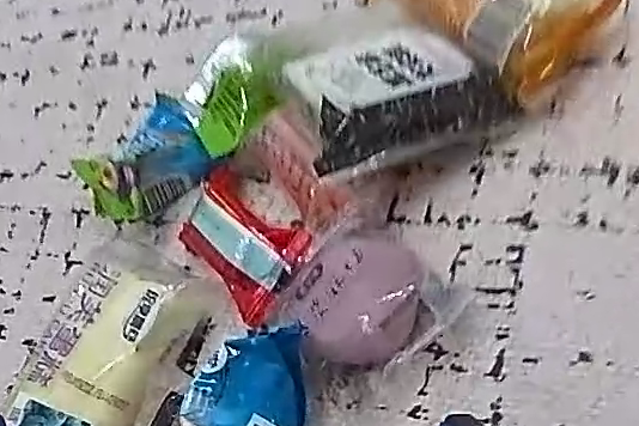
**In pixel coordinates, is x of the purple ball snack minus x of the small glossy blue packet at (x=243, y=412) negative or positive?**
Positive

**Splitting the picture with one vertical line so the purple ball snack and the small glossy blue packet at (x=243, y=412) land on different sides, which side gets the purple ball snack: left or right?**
Right

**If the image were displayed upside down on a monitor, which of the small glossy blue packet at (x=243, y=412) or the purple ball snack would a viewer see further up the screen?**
The small glossy blue packet

